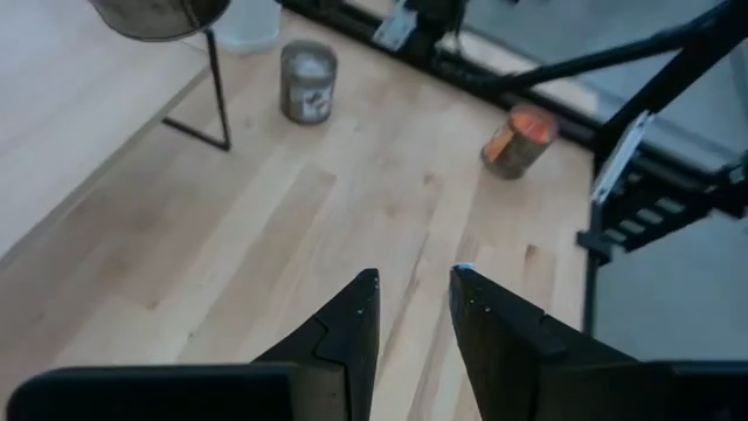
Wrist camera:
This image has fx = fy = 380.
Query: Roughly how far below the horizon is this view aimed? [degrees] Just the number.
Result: 57
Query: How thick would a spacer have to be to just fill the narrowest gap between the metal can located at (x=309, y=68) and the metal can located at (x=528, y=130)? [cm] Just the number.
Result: 23.8
